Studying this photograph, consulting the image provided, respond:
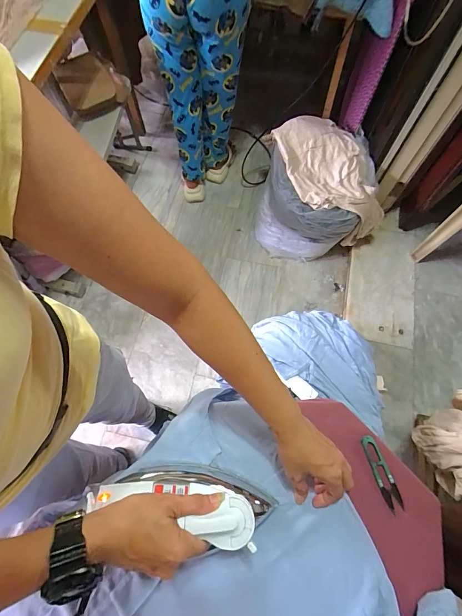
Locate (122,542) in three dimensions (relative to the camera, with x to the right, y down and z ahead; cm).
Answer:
(-10.5, 22.7, 30.1)

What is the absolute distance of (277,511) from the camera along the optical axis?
443 mm

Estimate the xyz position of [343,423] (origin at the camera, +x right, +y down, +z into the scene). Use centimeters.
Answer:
(17.7, 18.3, 49.0)

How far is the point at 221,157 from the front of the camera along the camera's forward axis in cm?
163.5

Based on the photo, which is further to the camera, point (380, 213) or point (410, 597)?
point (380, 213)

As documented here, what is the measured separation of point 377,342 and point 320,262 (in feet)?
1.487

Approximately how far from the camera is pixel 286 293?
4.800ft

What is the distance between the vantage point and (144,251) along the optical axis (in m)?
0.270

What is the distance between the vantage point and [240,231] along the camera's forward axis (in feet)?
5.178

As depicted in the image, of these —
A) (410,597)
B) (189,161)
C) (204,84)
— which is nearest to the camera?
(410,597)

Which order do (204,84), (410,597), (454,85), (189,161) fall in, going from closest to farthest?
(410,597), (454,85), (204,84), (189,161)

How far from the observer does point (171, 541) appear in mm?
313

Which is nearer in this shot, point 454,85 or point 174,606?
point 174,606

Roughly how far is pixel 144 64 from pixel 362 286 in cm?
184.0

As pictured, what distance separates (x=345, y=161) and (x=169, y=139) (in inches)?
41.02

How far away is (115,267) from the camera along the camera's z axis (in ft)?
0.850

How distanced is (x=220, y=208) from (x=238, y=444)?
1.375 m

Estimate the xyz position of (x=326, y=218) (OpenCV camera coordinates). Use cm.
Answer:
(38.6, -35.9, 125.2)

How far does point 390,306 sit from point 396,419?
1.599ft

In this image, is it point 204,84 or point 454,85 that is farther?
point 204,84

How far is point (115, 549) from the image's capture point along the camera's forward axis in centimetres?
30.0

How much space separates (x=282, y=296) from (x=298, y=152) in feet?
2.041

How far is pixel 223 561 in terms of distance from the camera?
42.3cm
